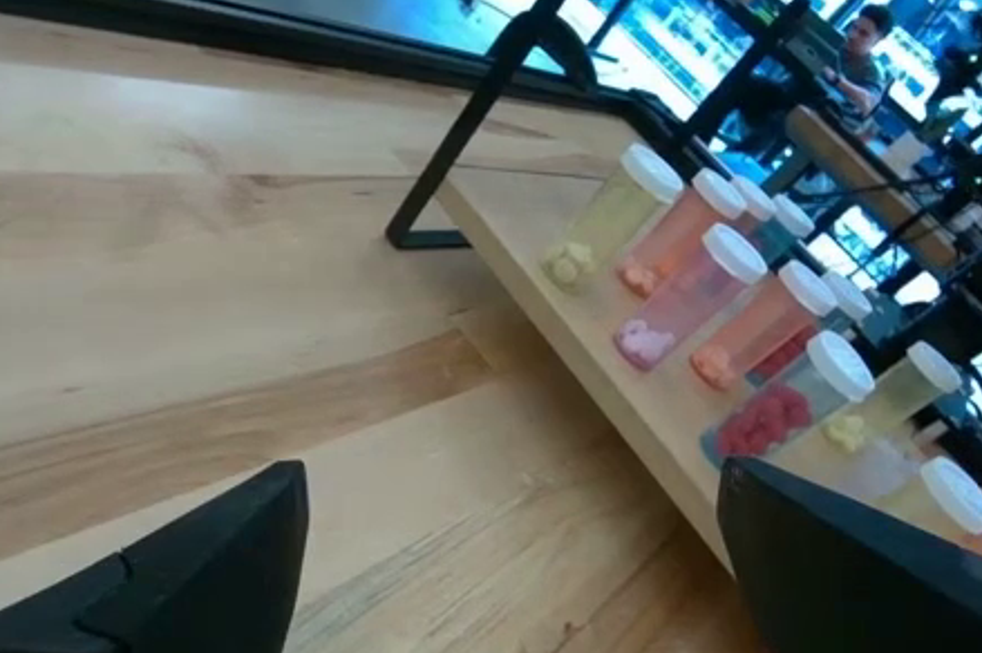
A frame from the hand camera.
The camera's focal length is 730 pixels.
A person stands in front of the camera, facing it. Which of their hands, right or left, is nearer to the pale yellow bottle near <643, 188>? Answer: Left.
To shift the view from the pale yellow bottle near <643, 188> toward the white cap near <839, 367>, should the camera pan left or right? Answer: Right.
